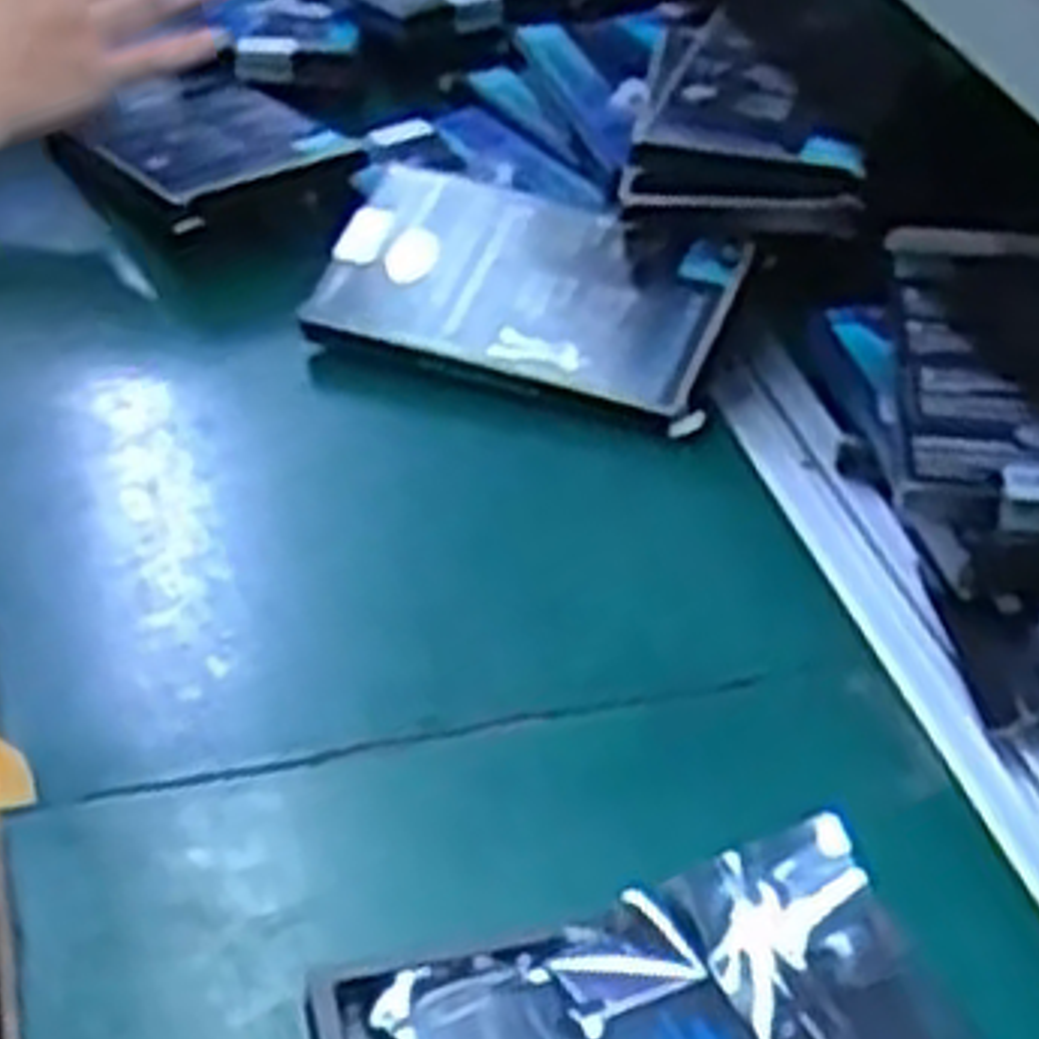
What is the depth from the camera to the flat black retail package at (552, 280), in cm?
78.7
